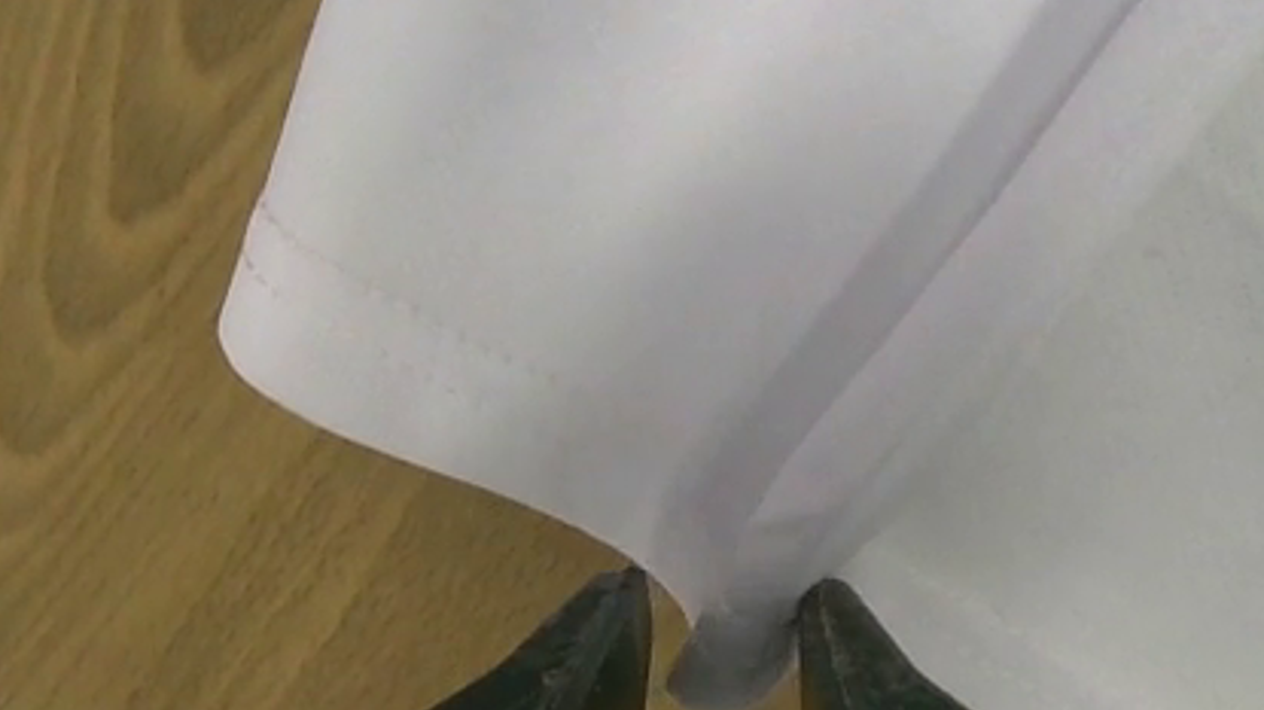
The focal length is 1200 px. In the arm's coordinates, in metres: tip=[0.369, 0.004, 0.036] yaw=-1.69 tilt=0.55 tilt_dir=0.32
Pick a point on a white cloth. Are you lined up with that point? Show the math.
White cloth: pixel (1101, 187)
Going straight down, the gripper lands at: (736, 568)
Error right in the picture: about 0.041 m
Error up in the picture: about 0.049 m
Picture right, in the arm's axes = (cos(yaw), sin(yaw)) = (cos(-1.69), sin(-1.69)) = (-0.119, -0.993)
Picture up, in the arm's axes = (-sin(yaw), cos(yaw)) = (0.993, -0.119)
Move = error right * picture right + error up * picture up = 0.041 * (-0.119, -0.993) + 0.049 * (0.993, -0.119) = (0.044, -0.047) m
Goal = tip + move = (0.369, 0.004) + (0.044, -0.047) = (0.413, -0.043) m
Length of the move = sqrt(0.044^2 + (-0.047)^2) = 0.064 m
Lined up (within 0.02 m)? 0.064 >= 0.02, so no
